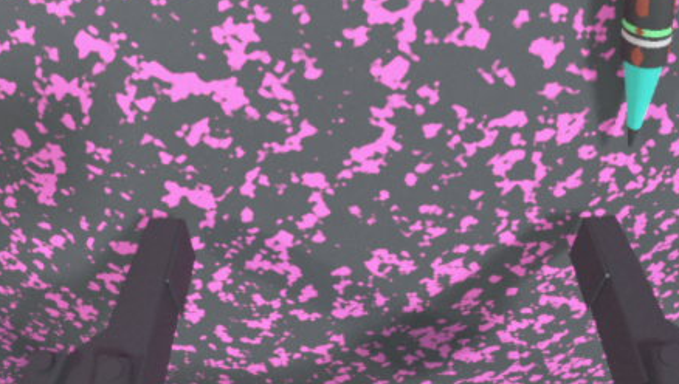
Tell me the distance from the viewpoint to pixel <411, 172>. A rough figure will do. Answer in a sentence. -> The depth of pixel <411, 172> is 13 cm.
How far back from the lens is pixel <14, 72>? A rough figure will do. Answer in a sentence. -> From where the picture was taken, pixel <14, 72> is about 11 cm away.
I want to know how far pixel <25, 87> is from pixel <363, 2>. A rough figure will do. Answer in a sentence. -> A string stretched from pixel <25, 87> to pixel <363, 2> would measure 8 cm.
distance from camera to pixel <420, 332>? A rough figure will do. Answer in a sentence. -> The z-distance from the camera to pixel <420, 332> is 17 cm.
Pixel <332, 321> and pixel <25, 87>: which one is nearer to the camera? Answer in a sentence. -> For pixel <332, 321> versus pixel <25, 87>, closer to the camera is pixel <25, 87>.
